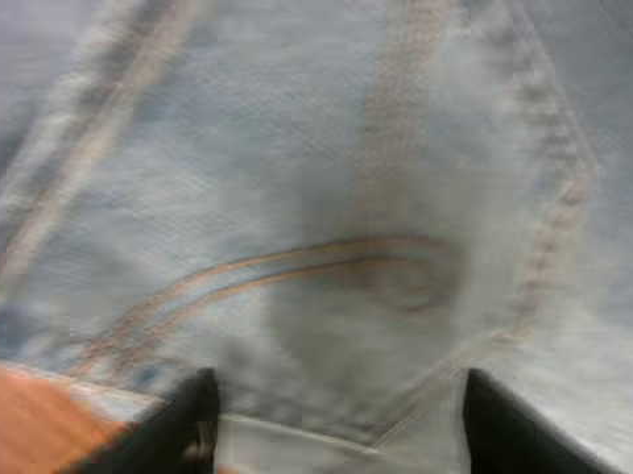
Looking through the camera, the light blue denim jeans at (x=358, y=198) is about 13cm away.
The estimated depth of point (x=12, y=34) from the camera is 11cm.
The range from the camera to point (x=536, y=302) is 15cm.
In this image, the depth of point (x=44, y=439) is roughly 15cm.
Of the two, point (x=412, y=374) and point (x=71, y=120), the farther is point (x=412, y=374).
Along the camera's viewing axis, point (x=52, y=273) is 13cm out.
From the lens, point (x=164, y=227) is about 13cm away.
